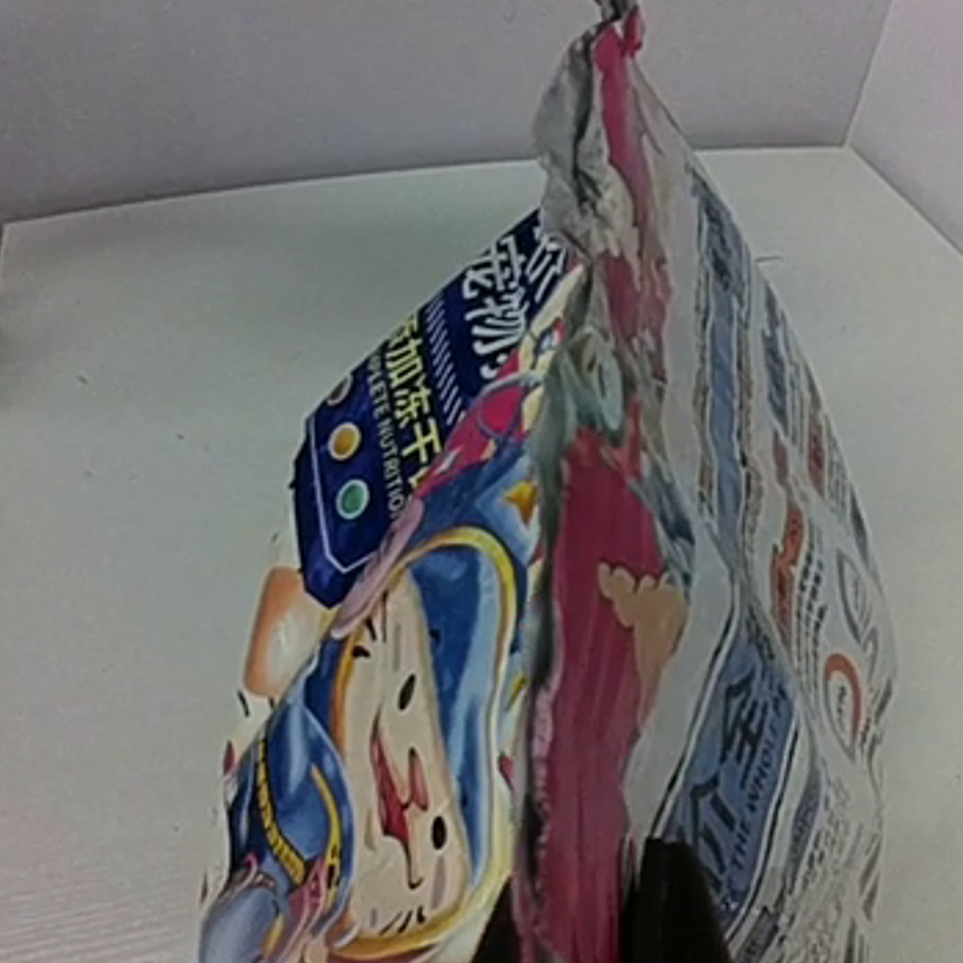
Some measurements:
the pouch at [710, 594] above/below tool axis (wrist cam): 0.4 centimetres up
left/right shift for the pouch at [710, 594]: 2.3 centimetres right
